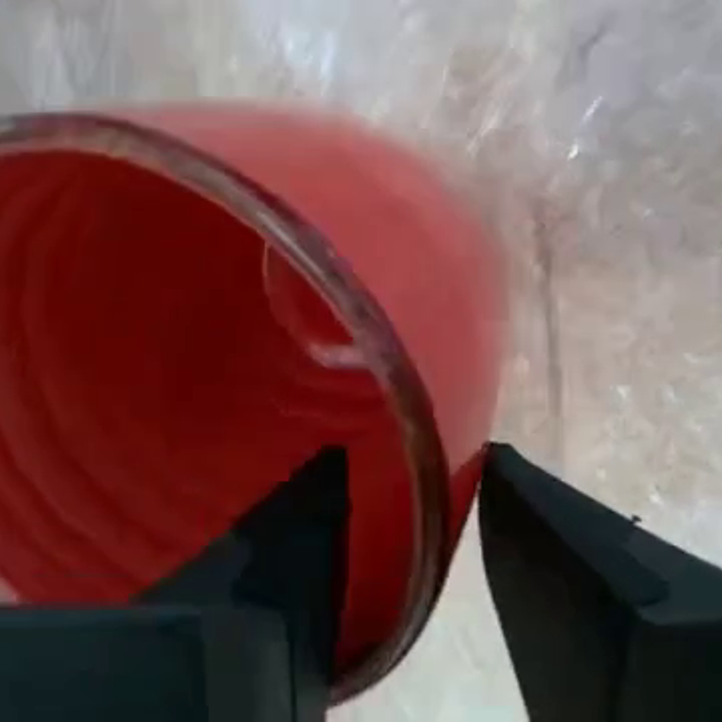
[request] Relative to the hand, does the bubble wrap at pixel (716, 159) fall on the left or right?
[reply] From what I can see, right.
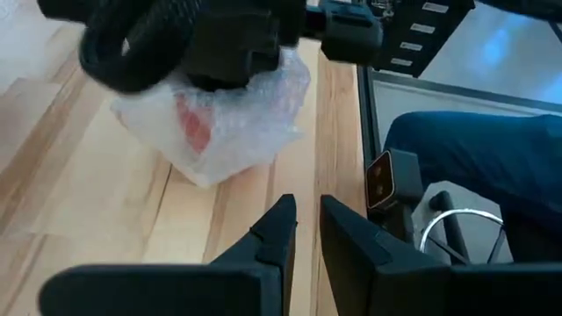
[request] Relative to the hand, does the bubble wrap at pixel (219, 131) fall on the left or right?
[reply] From what I can see, left.
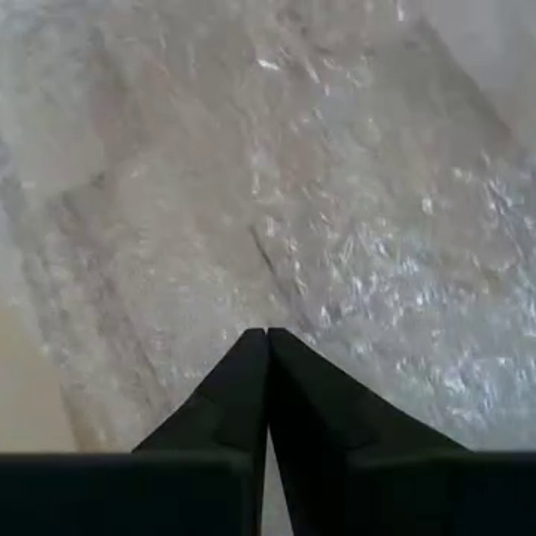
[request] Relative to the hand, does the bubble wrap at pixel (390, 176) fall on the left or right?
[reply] From what I can see, right.
